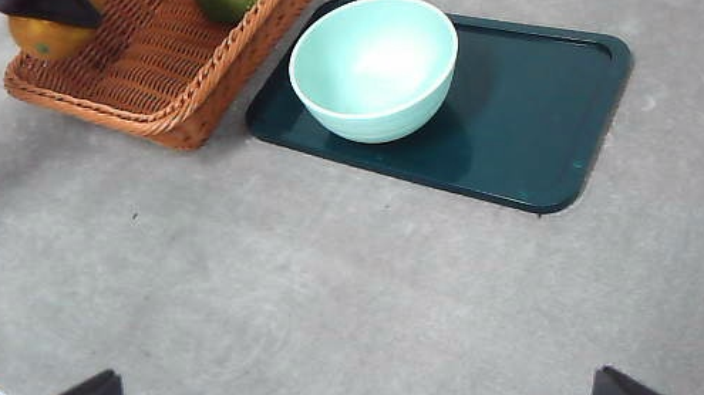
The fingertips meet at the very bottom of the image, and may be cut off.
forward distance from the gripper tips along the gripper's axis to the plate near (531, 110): 0.365 m.
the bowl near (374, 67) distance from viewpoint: 0.503 m.
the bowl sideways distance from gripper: 0.014 m right.
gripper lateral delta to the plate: 0.127 m right.
